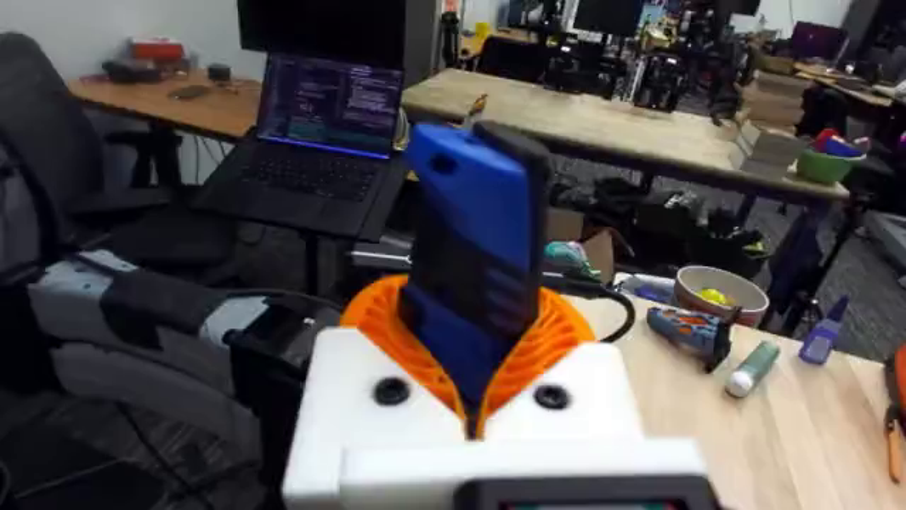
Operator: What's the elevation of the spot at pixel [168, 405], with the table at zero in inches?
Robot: 4.2
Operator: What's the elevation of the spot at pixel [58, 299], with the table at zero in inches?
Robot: 7.4
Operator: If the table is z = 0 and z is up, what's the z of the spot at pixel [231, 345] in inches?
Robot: 7.8
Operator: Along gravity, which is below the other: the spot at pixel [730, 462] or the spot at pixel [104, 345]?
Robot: spot at pixel [730, 462]
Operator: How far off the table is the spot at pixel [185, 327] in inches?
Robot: 7.6
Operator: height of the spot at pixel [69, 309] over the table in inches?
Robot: 7.1
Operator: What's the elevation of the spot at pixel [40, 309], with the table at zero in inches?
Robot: 6.8
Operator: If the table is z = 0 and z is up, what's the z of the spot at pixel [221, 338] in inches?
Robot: 7.7
